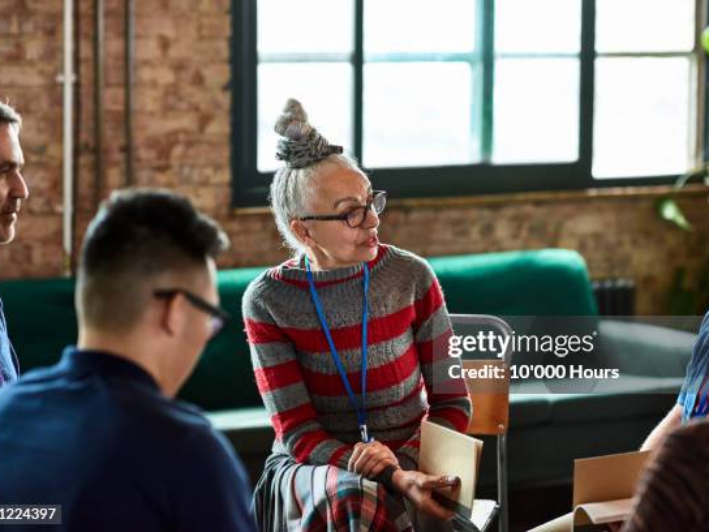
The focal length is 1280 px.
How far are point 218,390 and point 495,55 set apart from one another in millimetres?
2096

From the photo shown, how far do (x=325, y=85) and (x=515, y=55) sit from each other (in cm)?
94

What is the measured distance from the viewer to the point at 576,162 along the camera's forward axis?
5995 millimetres

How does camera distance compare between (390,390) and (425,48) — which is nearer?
(390,390)

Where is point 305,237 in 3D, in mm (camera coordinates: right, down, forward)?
(-116, -67, 3044)

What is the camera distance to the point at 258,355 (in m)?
2.93

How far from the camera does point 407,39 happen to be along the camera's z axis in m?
5.66

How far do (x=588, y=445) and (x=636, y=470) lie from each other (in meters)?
2.42

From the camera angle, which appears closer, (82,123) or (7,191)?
(7,191)

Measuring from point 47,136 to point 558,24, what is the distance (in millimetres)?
2411

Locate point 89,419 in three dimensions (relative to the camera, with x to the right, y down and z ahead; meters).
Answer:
(-0.35, 0.20, 1.68)

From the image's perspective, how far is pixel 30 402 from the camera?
5.73 feet

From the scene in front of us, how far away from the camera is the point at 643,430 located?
497 cm

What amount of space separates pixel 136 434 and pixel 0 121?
4.31 feet

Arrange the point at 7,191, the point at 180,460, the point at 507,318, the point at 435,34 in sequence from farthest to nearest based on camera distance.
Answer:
the point at 435,34 > the point at 507,318 > the point at 7,191 > the point at 180,460

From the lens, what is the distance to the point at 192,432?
5.52 feet

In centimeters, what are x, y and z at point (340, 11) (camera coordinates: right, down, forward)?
(-6, -109, 550)

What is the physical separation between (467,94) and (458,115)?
0.10 meters

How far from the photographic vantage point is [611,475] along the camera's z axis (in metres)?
2.50

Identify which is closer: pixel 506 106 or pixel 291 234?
pixel 291 234

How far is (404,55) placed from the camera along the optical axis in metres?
5.66

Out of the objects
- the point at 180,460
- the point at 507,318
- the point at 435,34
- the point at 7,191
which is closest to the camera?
the point at 180,460

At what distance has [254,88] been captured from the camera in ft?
17.5
